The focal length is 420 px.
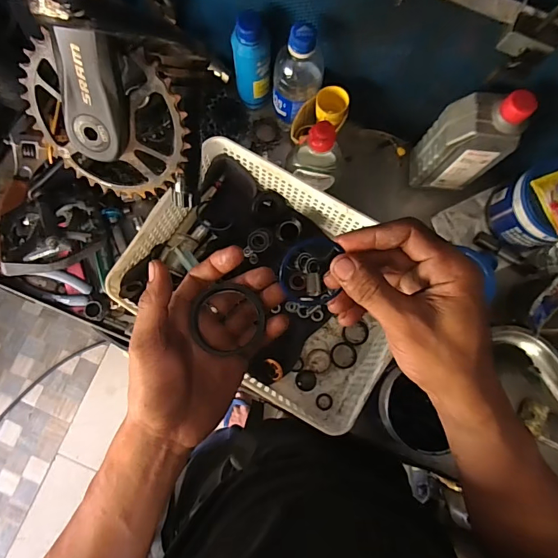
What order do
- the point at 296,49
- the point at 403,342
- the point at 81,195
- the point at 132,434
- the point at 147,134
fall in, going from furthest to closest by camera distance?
the point at 81,195, the point at 296,49, the point at 147,134, the point at 132,434, the point at 403,342

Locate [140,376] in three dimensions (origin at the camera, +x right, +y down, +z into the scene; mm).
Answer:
(-96, 67, 284)

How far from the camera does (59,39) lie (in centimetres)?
25.9

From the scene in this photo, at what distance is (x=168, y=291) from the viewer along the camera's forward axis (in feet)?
0.976

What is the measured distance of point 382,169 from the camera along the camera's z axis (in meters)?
0.627

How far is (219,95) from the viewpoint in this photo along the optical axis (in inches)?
23.44

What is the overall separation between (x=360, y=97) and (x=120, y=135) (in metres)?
0.375

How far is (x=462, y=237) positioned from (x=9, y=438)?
142.0 centimetres

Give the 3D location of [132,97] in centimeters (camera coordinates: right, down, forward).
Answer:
(-11.0, -13.6, 30.8)

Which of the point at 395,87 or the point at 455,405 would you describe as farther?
the point at 395,87

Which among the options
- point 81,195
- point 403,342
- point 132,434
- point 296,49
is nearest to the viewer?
point 403,342

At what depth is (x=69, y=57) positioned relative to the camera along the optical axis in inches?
10.63

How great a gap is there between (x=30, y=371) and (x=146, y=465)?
1.264m

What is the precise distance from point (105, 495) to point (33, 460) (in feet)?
4.055

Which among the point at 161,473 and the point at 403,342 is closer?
the point at 403,342

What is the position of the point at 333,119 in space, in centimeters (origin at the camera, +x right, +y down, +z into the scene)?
(6.8, -20.3, 53.1)

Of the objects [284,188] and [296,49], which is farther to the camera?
[284,188]

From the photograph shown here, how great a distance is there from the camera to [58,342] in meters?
1.352

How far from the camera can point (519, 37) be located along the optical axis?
0.372m

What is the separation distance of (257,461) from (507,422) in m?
0.247

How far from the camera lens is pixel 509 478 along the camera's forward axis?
0.301 m

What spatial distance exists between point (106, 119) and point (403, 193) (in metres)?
0.455

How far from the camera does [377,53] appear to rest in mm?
507
